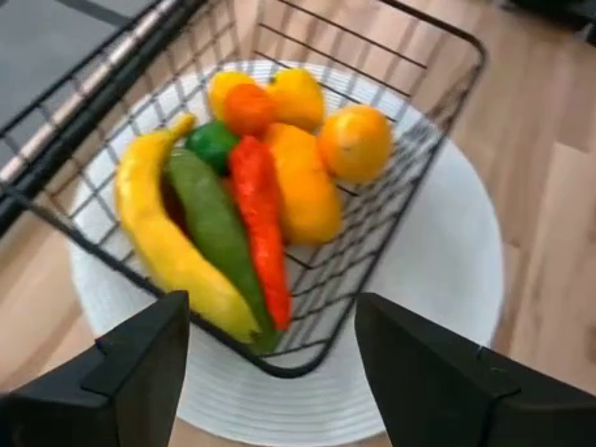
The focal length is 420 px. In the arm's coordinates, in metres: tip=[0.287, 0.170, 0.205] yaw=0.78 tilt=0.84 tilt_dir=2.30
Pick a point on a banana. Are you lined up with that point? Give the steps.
Banana: at (171, 235)
Spot straight below the gripper: (244, 408)
Gap right in the picture ≈ -0.054 m
Gap up in the picture ≈ 0.109 m
Picture right, in the arm's axes = (cos(yaw), sin(yaw)) = (cos(0.78), sin(0.78)) = (0.711, 0.703)
Picture up, in the arm's axes = (-sin(yaw), cos(yaw)) = (-0.703, 0.711)
Move = gap right × picture right + gap up × picture up = -0.054 × (0.711, 0.703) + 0.109 × (-0.703, 0.711) = (-0.115, 0.040) m
New position = tip + move = (0.287, 0.170) + (-0.115, 0.040) = (0.172, 0.210) m
Distance to move = √((-0.115)² + 0.040²) = 0.122 m
Lined up (within 0.02 m)? 0.122 ≥ 0.02, so no
